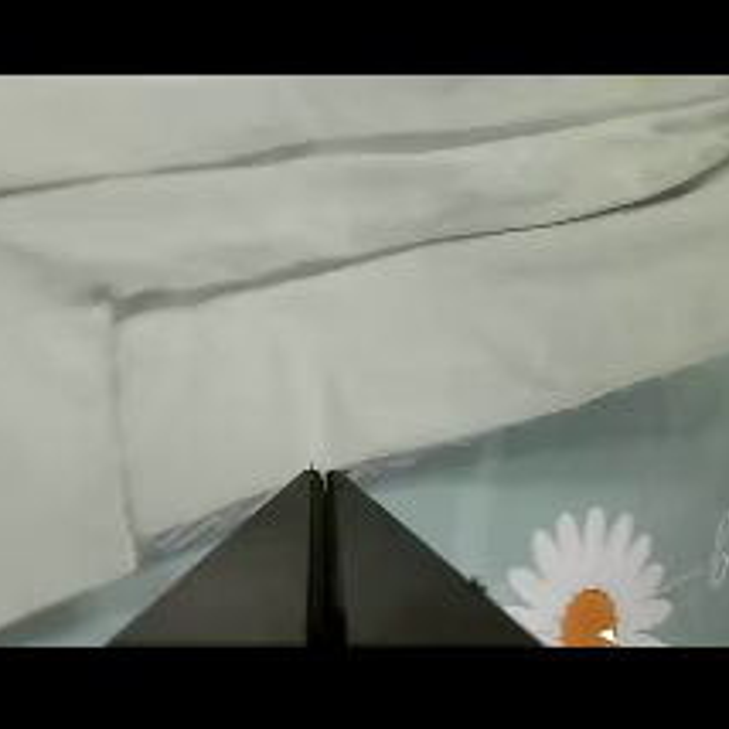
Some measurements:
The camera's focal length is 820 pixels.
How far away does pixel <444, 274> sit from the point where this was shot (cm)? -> 37.7 centimeters.
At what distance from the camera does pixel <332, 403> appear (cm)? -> Around 34.2 centimeters.
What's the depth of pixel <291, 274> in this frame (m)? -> 0.334 meters or so.
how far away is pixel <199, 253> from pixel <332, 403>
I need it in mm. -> That's roughly 83 millimeters.
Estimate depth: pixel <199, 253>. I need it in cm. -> It's about 31.3 centimeters away.
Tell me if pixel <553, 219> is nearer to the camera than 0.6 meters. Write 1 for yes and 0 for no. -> 1
